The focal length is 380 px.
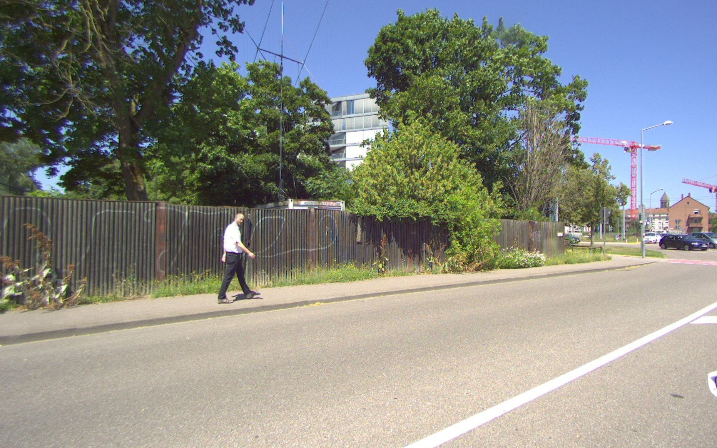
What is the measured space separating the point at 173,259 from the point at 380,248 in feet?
20.1

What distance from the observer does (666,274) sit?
1356 cm

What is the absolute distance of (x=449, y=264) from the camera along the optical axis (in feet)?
46.3

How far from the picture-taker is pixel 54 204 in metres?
7.61

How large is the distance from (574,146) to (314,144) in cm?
1818

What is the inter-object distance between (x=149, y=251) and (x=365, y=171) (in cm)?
1085

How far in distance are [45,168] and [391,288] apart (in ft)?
53.3

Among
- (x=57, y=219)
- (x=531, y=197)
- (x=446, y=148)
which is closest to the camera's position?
(x=57, y=219)

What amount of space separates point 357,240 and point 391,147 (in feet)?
22.9

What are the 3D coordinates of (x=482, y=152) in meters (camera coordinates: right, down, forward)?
(6.78, -3.72, 20.68)

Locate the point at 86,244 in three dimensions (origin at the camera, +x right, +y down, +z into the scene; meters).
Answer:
(-5.71, 0.42, 7.96)

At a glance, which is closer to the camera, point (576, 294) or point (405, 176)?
point (576, 294)

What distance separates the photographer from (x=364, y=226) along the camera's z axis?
12.3 m

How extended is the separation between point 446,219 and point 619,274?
6.42 metres

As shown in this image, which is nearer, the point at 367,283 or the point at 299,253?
the point at 367,283

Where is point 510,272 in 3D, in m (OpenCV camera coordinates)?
(5.27, 1.62, 13.07)

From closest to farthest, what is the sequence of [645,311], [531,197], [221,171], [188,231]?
1. [645,311]
2. [188,231]
3. [531,197]
4. [221,171]

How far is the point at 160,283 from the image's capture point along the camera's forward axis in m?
8.63

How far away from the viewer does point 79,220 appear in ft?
25.7

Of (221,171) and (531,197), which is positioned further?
(221,171)

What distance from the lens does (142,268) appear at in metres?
8.49

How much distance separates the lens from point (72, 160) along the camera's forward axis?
17.1 meters

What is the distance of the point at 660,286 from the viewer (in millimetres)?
10545
